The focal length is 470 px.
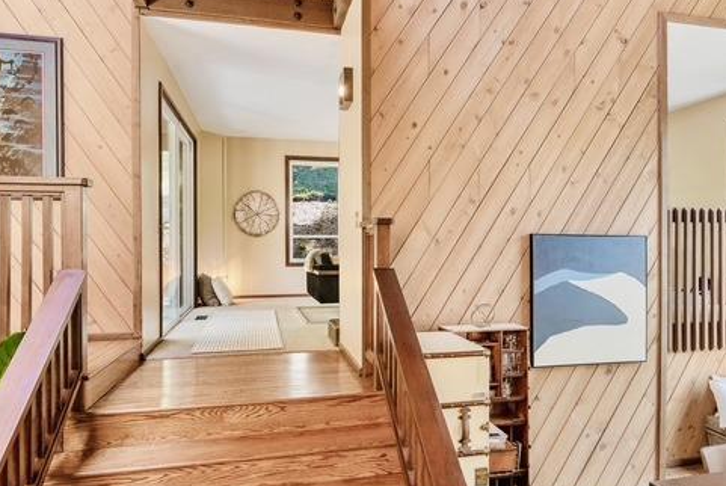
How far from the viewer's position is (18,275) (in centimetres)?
318

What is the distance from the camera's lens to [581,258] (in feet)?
11.2

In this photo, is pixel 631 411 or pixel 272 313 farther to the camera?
pixel 272 313

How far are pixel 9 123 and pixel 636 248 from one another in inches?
176

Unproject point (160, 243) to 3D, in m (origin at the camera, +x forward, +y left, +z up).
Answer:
(3.97, 1.69, -0.01)

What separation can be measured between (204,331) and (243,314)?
1.11 m

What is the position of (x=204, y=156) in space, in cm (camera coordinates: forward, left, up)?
(732, 244, 134)

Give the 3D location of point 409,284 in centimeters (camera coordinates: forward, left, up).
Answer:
(322, -32, -29)

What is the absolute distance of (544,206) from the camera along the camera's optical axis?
3.41m

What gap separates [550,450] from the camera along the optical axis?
3.38 metres

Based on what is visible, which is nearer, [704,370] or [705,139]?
[704,370]

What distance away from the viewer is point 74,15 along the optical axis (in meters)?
3.21

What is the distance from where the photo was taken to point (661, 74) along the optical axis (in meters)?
3.54

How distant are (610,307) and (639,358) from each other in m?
0.47

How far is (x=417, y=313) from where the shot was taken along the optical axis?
323 centimetres

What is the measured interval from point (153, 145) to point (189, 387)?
1.97m

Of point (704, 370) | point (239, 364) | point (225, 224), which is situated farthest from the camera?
point (225, 224)

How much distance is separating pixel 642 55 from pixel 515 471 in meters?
3.17

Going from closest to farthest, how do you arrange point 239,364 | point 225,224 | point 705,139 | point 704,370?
point 239,364 → point 704,370 → point 705,139 → point 225,224

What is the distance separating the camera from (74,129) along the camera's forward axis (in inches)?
127

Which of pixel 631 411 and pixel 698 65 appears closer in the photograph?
pixel 631 411

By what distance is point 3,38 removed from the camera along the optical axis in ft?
10.2

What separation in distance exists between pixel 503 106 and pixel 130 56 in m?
2.63
